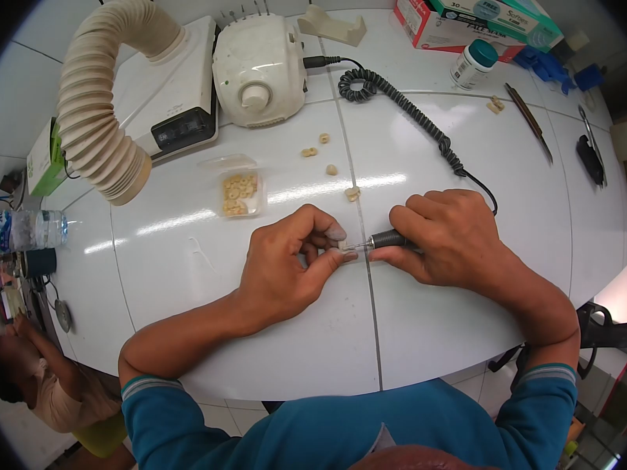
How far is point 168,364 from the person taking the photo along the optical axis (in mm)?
241

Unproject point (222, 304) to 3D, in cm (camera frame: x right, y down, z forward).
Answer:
(-10.3, 7.8, 25.1)

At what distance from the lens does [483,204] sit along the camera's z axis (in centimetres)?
20.1

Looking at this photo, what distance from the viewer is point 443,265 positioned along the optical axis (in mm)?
203

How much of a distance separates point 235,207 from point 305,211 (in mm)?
106

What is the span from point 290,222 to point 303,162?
97 mm

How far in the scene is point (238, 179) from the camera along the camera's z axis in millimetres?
278

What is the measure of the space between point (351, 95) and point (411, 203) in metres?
0.152

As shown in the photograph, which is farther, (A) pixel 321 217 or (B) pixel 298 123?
(B) pixel 298 123

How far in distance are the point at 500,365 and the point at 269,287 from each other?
4.928 feet

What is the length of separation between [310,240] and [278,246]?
0.065m

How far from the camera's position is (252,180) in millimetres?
279

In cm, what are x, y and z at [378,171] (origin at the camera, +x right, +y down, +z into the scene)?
(7.5, -7.4, 26.9)

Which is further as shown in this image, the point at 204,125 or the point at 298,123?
the point at 298,123

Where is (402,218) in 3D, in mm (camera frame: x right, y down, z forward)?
(88, -17, 227)

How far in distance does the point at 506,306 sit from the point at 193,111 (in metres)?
0.420

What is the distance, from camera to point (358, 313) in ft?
0.910

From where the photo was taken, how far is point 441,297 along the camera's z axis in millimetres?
265

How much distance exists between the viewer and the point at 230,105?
0.759ft

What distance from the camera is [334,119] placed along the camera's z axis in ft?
0.889
